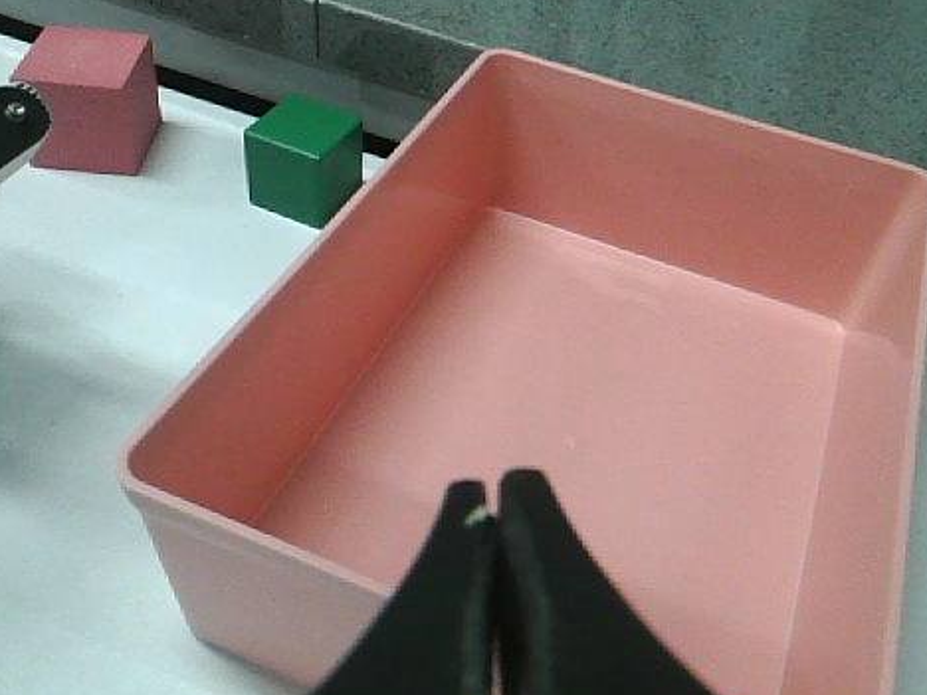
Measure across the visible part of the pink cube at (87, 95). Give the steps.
True size ≈ 8.2 cm
Edge pixels: (87, 28), (87, 169)
Size in pixels = 169 - 28 = 141 px
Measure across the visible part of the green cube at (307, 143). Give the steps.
True size ≈ 6.7 cm
Edge pixels: (282, 213), (322, 103)
Size in pixels = √((322 - 282)² + (213 - 103)²) = 117 px
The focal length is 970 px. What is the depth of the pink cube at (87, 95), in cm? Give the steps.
Depth = focal length · true size / size in pixels = 970 · 8.2 / 141 = 56.4 cm
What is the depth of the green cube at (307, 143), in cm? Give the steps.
Depth = focal length · true size / size in pixels = 970 · 6.7 / 117 = 55.5 cm
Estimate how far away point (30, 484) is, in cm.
41.2
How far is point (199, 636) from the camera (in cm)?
36.5
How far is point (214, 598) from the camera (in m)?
0.334
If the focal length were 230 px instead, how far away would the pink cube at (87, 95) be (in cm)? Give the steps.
Depth = focal length · true size / size in pixels = 230 · 8.2 / 141 = 13.4 cm
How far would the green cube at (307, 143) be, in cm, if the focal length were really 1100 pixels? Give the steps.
Depth = focal length · true size / size in pixels = 1100 · 6.7 / 117 = 63.0 cm
